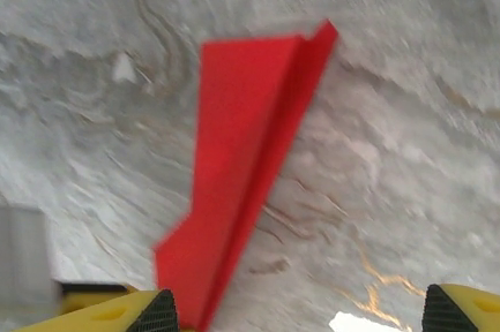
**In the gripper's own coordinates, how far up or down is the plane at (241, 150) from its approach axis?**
Down by 1.0 inches

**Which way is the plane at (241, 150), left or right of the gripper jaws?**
Left

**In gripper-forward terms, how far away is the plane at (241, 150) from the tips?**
4.8 inches

